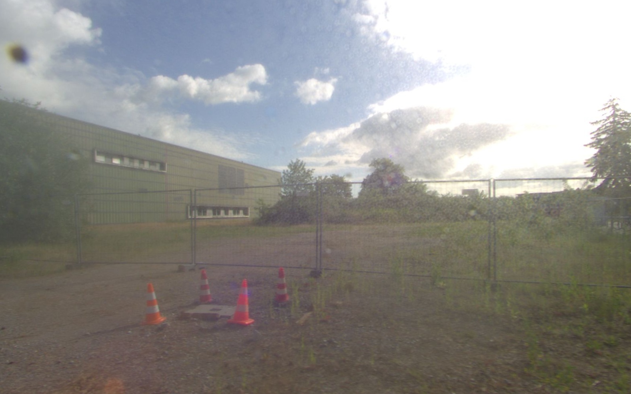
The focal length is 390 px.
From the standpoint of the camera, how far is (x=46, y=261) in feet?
38.5

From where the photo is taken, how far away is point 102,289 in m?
7.47

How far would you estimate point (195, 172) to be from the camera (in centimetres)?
5575

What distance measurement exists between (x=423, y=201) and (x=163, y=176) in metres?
38.3

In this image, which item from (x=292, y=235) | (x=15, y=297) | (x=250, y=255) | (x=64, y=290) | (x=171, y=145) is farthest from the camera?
(x=171, y=145)

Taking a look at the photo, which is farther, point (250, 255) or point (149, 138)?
point (149, 138)

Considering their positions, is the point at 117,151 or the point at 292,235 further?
the point at 117,151

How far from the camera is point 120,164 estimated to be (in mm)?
42279

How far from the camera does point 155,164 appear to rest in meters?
48.2

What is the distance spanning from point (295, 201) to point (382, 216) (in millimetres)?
12247

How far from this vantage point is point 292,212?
4931 cm

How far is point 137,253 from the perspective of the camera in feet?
44.1

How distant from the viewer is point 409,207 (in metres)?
60.9

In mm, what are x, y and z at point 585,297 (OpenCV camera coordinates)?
(4531, 1621, 6525)

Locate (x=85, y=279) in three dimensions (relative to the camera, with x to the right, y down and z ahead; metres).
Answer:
(-5.15, 1.77, 8.74)

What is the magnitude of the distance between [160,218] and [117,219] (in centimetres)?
681

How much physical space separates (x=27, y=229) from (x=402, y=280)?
652 inches

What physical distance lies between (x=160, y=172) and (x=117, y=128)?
7.92 metres

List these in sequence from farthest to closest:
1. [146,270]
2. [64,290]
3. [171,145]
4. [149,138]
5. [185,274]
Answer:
1. [171,145]
2. [149,138]
3. [146,270]
4. [185,274]
5. [64,290]

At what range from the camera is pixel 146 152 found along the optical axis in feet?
152

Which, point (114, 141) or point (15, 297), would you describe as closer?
point (15, 297)

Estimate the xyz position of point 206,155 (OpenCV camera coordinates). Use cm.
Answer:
(-1615, -593, 5846)

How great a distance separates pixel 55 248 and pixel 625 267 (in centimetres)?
1795
